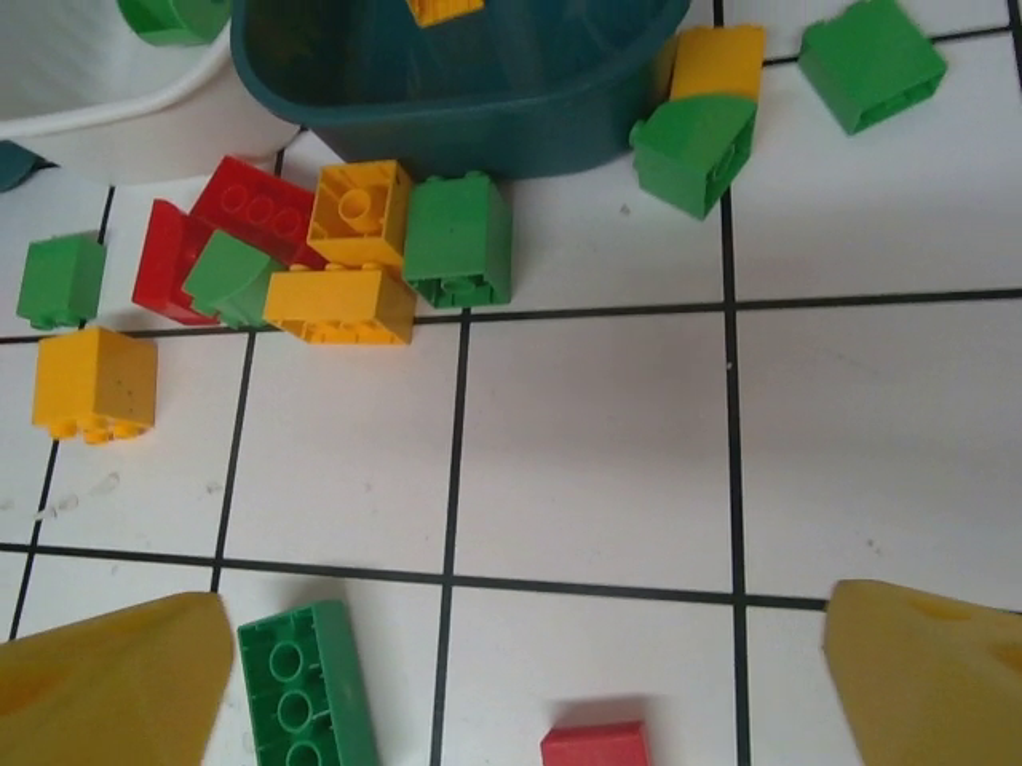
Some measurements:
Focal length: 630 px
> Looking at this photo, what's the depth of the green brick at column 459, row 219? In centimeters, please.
22.6 cm.
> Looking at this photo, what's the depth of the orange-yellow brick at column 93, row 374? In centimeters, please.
25.5 cm.
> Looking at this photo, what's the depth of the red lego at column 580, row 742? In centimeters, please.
19.1 cm.
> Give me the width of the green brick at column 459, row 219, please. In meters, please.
0.041 m.
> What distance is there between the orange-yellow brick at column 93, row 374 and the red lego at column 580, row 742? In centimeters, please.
23.1 cm.
